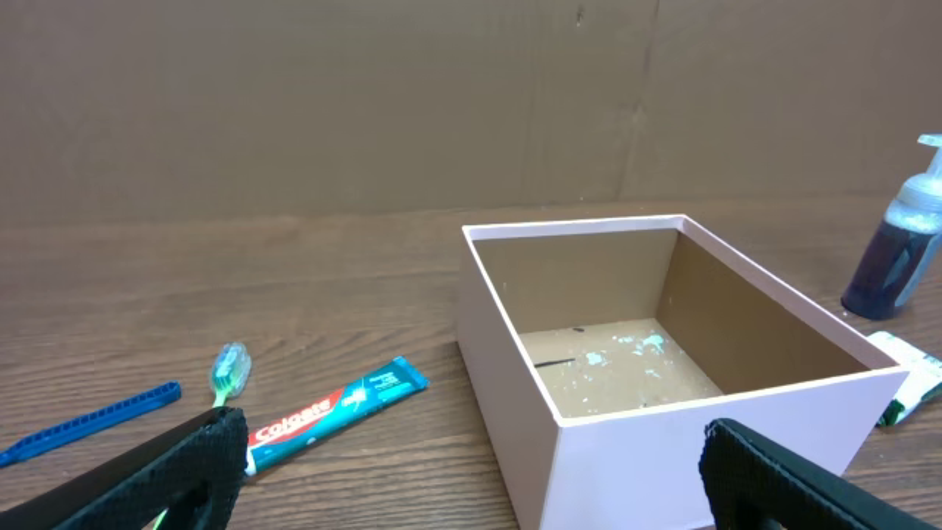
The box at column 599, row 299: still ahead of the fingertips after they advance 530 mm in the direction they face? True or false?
false
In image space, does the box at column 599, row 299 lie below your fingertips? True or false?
False.
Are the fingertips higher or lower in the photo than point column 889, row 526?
In the photo, the fingertips appear higher than point column 889, row 526.
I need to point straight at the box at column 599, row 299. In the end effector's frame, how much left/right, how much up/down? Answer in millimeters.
Shift 109 mm to the right and 132 mm down.
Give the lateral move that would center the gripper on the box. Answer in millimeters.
Something like 109 mm to the right.
